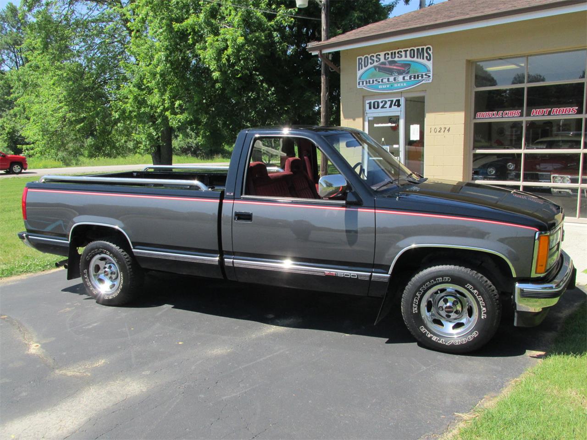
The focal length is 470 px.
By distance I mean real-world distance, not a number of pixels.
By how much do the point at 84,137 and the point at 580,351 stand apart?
21.6m

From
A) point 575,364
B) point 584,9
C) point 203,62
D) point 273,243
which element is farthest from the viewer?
point 203,62

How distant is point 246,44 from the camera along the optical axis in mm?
14117

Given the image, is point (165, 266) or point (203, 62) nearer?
point (165, 266)

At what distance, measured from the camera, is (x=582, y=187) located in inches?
340

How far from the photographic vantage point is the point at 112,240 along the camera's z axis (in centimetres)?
544

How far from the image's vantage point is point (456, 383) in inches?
142

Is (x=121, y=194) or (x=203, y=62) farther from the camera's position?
(x=203, y=62)

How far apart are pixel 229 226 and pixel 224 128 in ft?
42.1

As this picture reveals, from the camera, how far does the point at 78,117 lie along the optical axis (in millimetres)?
20359

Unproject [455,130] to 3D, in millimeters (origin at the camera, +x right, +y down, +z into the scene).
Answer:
(3334, -1849, 9617)

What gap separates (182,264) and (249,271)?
821 millimetres

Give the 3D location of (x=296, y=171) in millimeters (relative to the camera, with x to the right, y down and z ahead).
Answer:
(40, -566, 5457)

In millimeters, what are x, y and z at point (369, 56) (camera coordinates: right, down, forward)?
(1720, -3716, 10570)

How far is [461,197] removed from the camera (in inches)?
165

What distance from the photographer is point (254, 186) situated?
15.9 ft

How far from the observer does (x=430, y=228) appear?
3.94 m

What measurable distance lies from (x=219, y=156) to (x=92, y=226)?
53004 millimetres

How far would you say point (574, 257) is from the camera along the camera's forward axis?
21.7ft

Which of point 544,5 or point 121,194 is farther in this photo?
point 544,5

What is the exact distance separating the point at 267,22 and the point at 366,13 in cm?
359

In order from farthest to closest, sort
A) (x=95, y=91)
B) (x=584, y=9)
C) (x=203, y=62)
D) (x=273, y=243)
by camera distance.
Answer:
(x=95, y=91) > (x=203, y=62) > (x=584, y=9) > (x=273, y=243)

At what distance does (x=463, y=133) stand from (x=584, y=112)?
2.11 meters
